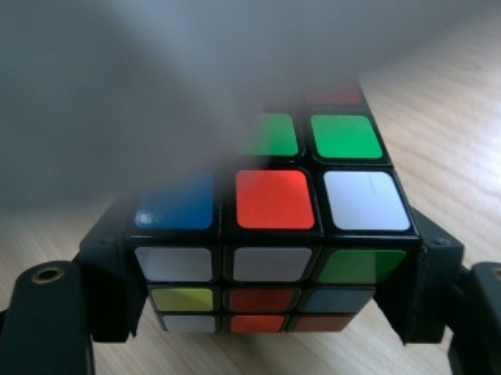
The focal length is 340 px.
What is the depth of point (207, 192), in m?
0.072
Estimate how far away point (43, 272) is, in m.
0.065
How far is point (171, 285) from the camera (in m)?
0.077
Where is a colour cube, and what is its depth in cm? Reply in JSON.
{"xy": [266, 244], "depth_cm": 6.6}
